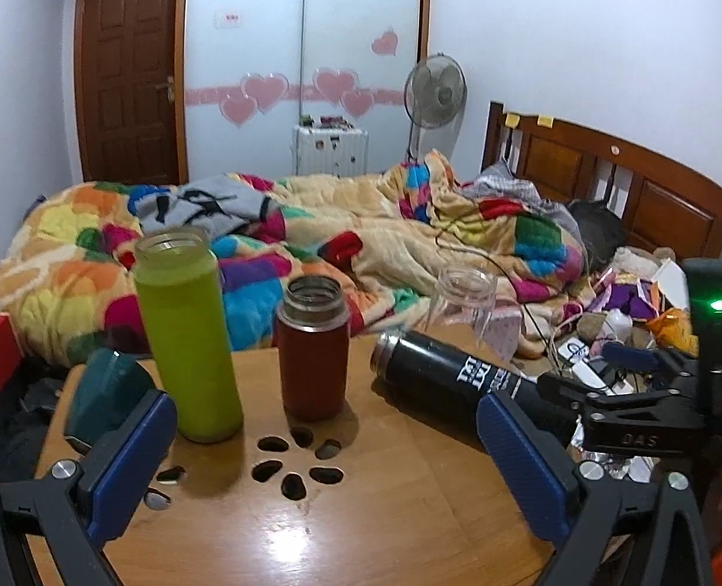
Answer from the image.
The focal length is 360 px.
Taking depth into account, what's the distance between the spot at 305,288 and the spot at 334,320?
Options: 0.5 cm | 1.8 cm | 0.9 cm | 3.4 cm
3.4 cm

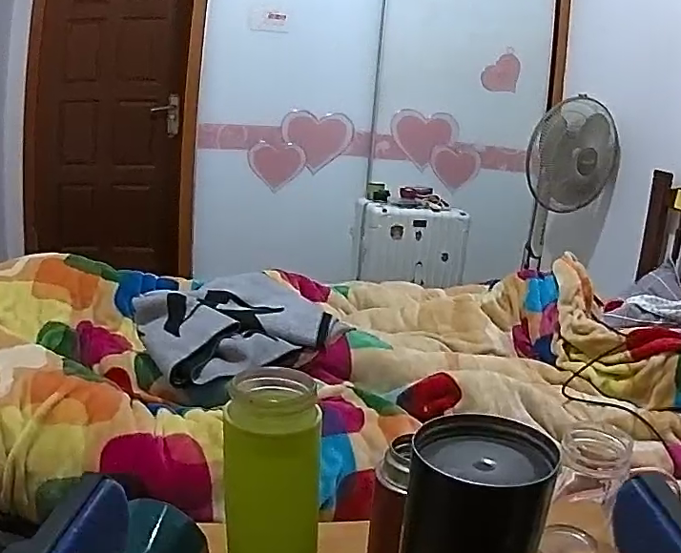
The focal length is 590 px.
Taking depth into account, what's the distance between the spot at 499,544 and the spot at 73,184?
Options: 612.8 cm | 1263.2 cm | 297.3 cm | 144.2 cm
297.3 cm

